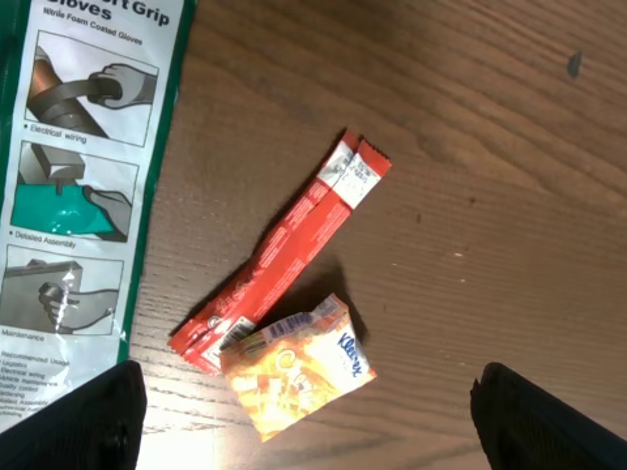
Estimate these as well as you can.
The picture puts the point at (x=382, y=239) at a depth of 255 mm.
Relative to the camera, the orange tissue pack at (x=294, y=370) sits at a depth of 213 mm.
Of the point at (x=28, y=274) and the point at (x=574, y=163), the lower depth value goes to the point at (x=28, y=274).
